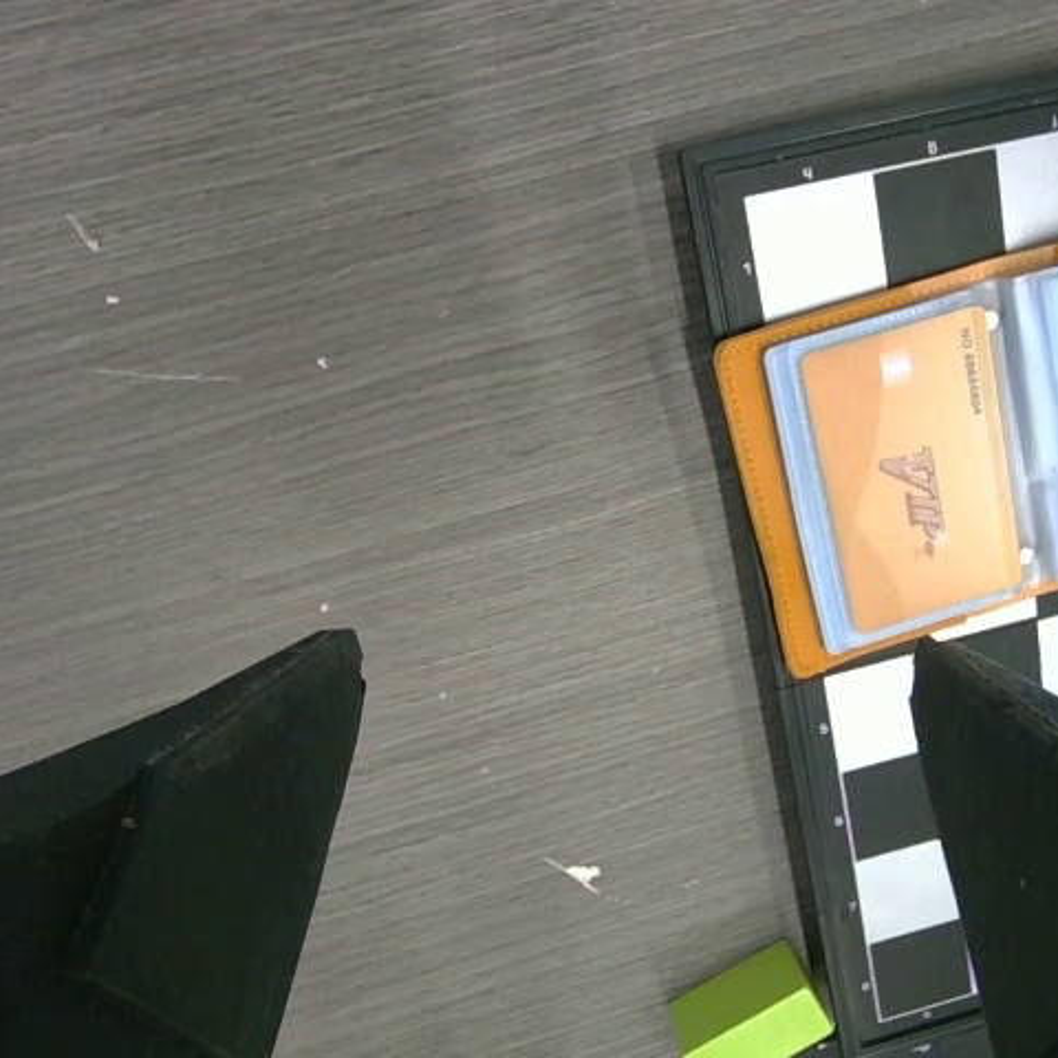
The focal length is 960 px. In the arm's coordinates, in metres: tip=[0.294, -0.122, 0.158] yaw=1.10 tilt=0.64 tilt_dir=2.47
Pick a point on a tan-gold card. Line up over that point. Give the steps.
Tan-gold card: pixel (900, 386)
Going straight down, the gripper lands at: (564, 476)
Gap right in the image ≈ 0.091 m
Gap up in the image ≈ 0.028 m
Image right, in the arm's axes = (cos(yaw), sin(yaw)) = (cos(1.10), sin(1.10)) = (0.454, 0.891)
Image up, in the arm's axes = (-sin(yaw), cos(yaw)) = (-0.891, 0.454)
Move = gap right · image right + gap up · image up = 0.091 · (0.454, 0.891) + 0.028 · (-0.891, 0.454) = (0.016, 0.094) m
Target = tip + move = (0.294, -0.122) + (0.016, 0.094) = (0.310, -0.028) m
Length of the move = √(0.016² + 0.094²) = 0.095 m
Lined up to begin with (within 0.02 m)? 0.095 ≥ 0.02, so no
